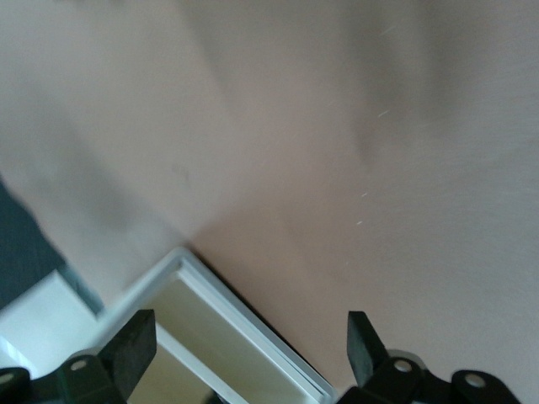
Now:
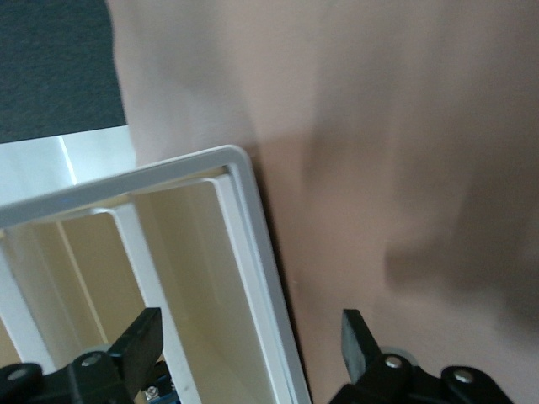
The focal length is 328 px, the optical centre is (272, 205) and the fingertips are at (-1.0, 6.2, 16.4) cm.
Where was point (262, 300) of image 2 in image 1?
[250, 328]
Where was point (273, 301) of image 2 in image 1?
[256, 325]
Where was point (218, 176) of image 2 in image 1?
[179, 270]
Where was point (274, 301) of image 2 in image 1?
[256, 325]
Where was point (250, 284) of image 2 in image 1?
[237, 323]
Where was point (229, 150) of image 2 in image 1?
[176, 252]
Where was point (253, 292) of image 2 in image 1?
[242, 327]
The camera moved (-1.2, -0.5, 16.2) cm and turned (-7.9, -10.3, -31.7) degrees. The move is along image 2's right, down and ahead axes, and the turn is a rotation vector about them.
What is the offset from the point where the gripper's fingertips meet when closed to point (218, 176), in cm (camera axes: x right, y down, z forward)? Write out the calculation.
Match in image 1: (179, 270)
Lens distortion: small, but the parallax is too slight for a reliable depth
Depth ≈ 22.6 cm
Right of the camera = (x - centre x) × depth / focal length = (218 - 272) × 22.6 / 328 = -3.7 cm
Down from the camera = (y - centre y) × depth / focal length = (176 - 205) × 22.6 / 328 = -2.0 cm
From the fingertips = (right, down, depth) - fingertips = (-3.7, -2.0, 22.6) - (-1.0, 6.2, 16.4) = (-2.7, -8.2, 6.2) cm
Between the fingers? no
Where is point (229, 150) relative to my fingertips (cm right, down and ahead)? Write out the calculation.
Match in image 1: (176, 252)
Lens distortion: small, but the parallax is too slight for a reliable depth
Depth ≈ 22.2 cm
Right of the camera = (x - centre x) × depth / focal length = (229 - 272) × 22.2 / 328 = -2.9 cm
Down from the camera = (y - centre y) × depth / focal length = (150 - 205) × 22.2 / 328 = -3.7 cm
From the fingertips = (right, down, depth) - fingertips = (-2.9, -3.7, 22.2) - (-1.0, 6.2, 16.4) = (-1.9, -9.9, 5.8) cm
Between the fingers? no
